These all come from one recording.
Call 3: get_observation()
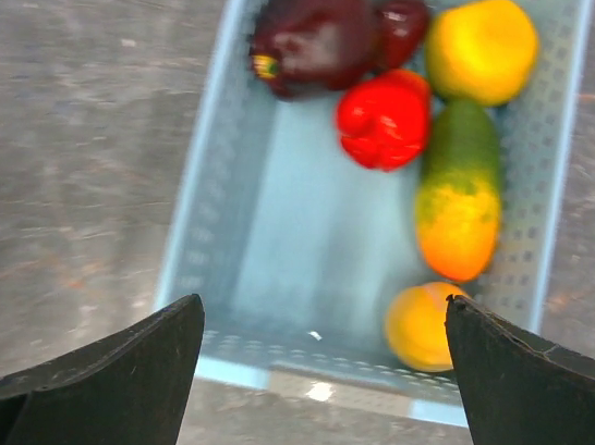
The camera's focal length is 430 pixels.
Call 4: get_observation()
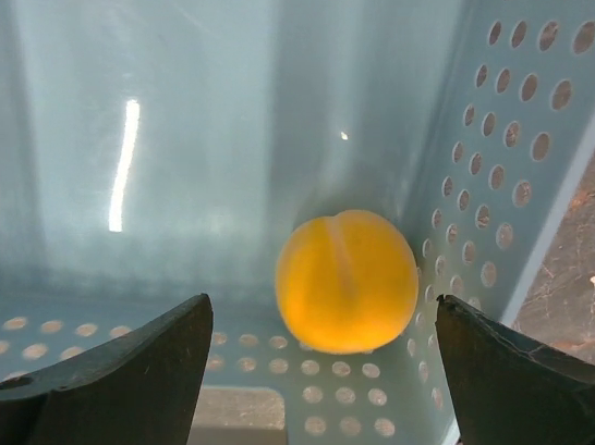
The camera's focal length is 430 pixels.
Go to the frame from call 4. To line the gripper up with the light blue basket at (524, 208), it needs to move 0.065 metres right.
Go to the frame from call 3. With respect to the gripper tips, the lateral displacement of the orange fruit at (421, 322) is 0.060 metres right.
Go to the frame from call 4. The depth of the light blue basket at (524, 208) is 0.135 metres.
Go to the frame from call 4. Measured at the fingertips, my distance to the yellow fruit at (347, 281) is 0.014 metres.
